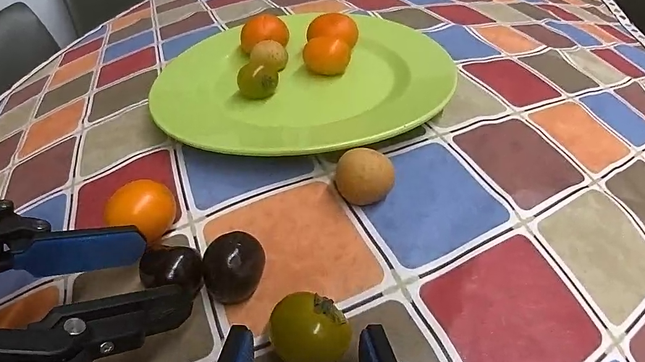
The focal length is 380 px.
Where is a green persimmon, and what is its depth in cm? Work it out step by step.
Position in the image: (310, 331)
Endpoints: (278, 356), (338, 308)
Size in the image = √((338 - 278)² + (356 - 308)²) = 77 px
Actual size ≈ 2.6 cm
Depth = focal length × actual size / size in the image = 380 × 2.6 / 77 = 12.8 cm
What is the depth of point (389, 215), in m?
0.173
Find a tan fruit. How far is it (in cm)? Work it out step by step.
Position in the image: (364, 176)
Endpoints: (335, 170), (394, 185)
Size in the image = √((394 - 335)² + (185 - 170)²) = 61 px
Actual size ≈ 2.7 cm
Depth = focal length × actual size / size in the image = 380 × 2.7 / 61 = 16.8 cm
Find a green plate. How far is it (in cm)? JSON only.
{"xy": [393, 105], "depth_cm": 21.0}
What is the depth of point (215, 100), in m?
0.244
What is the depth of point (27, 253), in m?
0.117
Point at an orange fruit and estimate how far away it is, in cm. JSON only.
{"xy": [140, 209], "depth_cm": 15.9}
